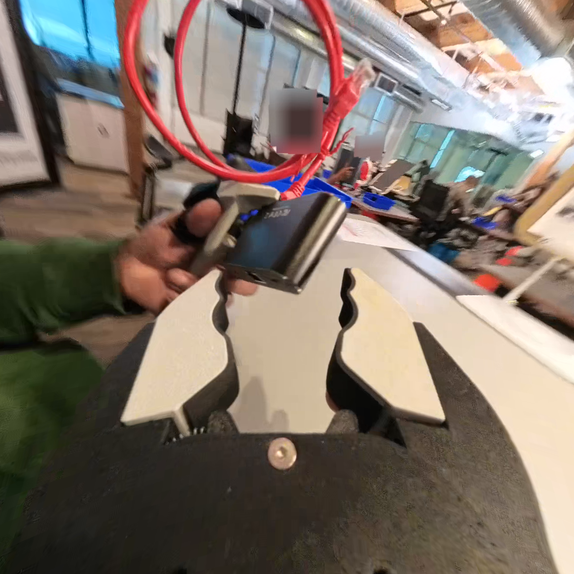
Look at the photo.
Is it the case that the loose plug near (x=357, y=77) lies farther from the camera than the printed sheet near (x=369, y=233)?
No.
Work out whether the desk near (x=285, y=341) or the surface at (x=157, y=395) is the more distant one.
The desk near (x=285, y=341).
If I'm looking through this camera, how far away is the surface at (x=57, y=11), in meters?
3.427m.
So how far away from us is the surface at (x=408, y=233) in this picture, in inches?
184.2in.
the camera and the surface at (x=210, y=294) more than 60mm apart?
Yes.
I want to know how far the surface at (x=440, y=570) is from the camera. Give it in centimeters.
3.7cm.
